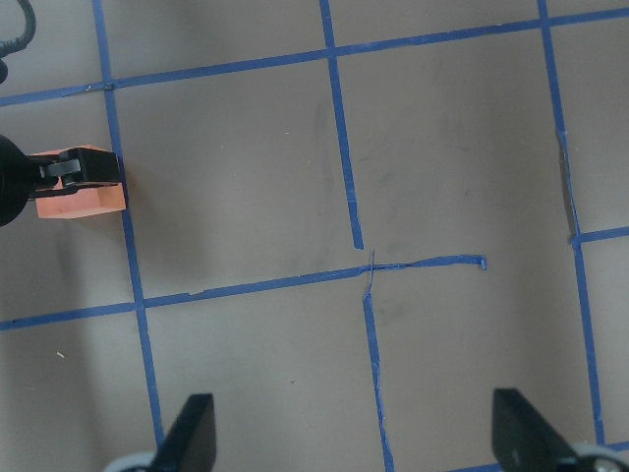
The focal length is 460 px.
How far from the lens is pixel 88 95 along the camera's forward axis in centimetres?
48.7

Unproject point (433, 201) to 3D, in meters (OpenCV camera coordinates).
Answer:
(0.128, -0.040, 0.496)

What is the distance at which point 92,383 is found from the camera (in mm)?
495

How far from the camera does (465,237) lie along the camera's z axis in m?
0.498

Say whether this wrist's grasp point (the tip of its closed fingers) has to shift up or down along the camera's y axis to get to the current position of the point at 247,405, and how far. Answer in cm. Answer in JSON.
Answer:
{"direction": "down", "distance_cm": 12.6}

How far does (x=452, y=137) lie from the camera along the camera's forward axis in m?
0.495

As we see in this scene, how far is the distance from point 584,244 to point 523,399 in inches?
17.10

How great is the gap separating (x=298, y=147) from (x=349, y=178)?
6.5 centimetres

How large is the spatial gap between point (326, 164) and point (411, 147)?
9.3 cm

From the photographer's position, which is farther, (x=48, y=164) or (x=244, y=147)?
(x=244, y=147)

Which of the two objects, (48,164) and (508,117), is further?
(508,117)

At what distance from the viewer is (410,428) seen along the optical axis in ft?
1.646

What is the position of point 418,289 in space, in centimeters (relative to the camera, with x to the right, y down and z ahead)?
(11.2, 5.7, 49.8)

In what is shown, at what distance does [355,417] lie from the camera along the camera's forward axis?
1.641ft

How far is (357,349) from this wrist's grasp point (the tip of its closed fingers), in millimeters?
346

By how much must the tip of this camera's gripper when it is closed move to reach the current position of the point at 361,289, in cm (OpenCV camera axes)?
(3.7, -0.1, 33.7)

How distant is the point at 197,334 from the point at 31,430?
0.209 meters

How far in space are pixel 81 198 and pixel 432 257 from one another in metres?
0.360

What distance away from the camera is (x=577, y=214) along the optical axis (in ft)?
1.637

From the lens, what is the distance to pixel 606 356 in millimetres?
504

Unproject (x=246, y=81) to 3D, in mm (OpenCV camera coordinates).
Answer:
(-75, -168, 490)

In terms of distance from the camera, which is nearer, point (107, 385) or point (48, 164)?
point (48, 164)

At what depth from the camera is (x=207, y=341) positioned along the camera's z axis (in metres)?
0.496

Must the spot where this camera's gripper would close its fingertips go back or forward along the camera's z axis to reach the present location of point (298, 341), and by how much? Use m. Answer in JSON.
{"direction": "forward", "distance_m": 0.337}

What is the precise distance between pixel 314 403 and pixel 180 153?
0.308 meters
